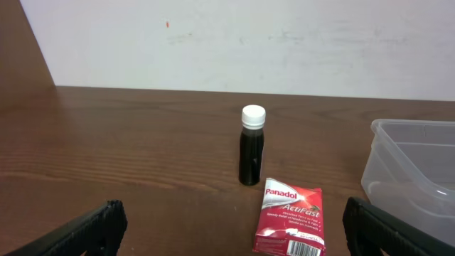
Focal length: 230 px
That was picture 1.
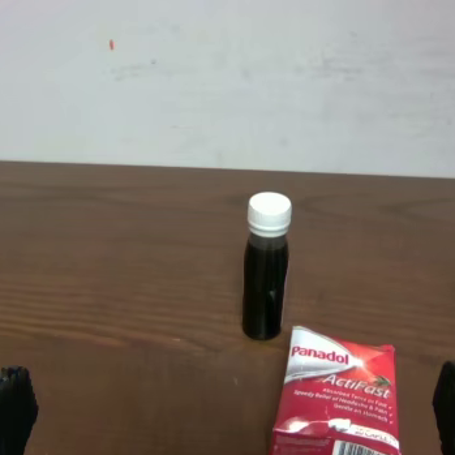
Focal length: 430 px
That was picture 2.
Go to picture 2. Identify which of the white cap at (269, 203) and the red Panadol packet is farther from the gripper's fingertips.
the white cap
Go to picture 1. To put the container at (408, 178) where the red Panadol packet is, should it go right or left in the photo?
left
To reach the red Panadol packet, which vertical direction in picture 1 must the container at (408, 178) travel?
down
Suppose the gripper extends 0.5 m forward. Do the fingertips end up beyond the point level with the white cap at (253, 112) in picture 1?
yes
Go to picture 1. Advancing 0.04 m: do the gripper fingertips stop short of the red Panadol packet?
yes
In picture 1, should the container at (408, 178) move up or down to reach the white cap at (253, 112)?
up
